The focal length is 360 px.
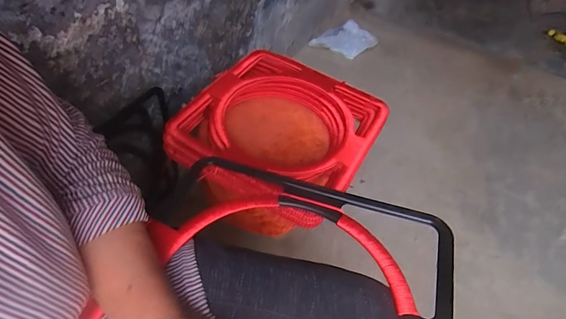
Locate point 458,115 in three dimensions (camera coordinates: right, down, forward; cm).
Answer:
(62.9, -15.7, 132.1)

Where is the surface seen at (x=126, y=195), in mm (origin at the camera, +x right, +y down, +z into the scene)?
(-152, 34, 345)

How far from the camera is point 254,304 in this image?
1.118 feet

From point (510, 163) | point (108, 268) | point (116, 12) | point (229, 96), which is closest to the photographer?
point (108, 268)

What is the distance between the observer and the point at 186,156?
651 mm

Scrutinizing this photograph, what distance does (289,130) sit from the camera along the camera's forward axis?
73.8 cm

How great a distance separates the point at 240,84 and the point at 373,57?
2.882 ft

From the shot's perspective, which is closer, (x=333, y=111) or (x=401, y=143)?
(x=333, y=111)

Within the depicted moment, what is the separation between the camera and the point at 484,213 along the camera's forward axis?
3.284ft

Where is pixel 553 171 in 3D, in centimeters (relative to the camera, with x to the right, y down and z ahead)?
(83.4, 3.7, 114.9)

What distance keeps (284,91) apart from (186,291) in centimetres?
53.8

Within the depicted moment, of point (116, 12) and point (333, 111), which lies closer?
point (116, 12)

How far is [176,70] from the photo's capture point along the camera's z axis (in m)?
0.770

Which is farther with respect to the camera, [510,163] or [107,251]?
[510,163]

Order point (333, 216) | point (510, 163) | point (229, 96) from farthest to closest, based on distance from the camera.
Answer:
point (510, 163) > point (229, 96) > point (333, 216)

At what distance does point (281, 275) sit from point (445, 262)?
175mm

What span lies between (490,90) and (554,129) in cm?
24.0

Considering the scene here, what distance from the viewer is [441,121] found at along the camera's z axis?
1.323m

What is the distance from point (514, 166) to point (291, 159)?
840 millimetres

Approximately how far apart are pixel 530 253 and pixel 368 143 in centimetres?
61.6

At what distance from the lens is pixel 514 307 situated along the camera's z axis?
84.0 centimetres

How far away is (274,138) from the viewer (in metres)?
0.740

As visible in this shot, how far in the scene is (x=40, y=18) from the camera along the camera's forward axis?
46.7 cm
